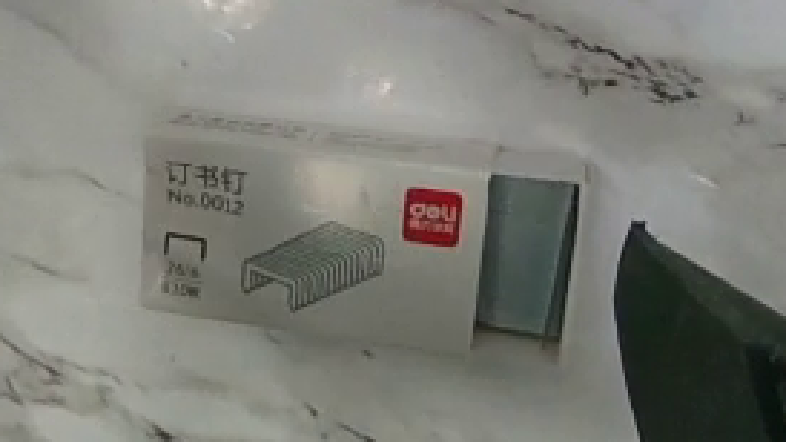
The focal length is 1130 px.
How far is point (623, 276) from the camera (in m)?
0.152
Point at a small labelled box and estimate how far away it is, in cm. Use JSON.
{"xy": [334, 233], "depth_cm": 17.2}
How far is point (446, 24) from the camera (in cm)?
17.6
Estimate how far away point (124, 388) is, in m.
0.206
